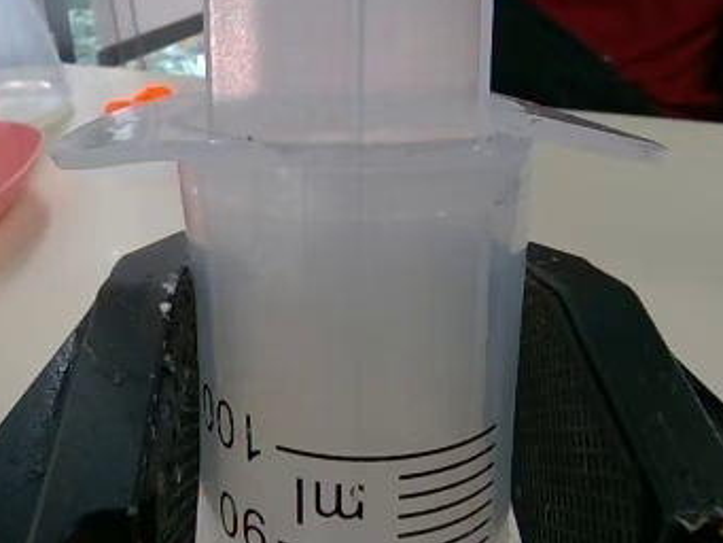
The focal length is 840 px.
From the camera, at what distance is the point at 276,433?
81mm

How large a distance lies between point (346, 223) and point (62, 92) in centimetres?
61.6

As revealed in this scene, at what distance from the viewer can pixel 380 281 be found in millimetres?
75

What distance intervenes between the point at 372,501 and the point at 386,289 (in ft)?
0.07

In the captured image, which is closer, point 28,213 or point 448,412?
point 448,412

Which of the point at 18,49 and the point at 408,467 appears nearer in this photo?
the point at 408,467

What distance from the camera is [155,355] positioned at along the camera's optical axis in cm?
7.2

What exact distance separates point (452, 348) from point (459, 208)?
1.3 centimetres

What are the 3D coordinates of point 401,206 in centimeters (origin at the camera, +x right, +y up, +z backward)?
(0.3, 0.6, -7.3)

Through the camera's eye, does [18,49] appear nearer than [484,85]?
No

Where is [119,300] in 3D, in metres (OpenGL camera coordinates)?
(-0.023, -0.003, -0.078)

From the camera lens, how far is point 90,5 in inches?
37.16

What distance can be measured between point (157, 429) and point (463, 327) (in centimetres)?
2.9

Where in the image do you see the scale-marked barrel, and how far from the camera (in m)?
[350,404], 0.079 m

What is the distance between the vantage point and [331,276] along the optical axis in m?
0.08

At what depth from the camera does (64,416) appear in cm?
6.5

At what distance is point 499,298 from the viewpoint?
0.08m

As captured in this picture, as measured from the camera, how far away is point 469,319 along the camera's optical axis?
0.08m
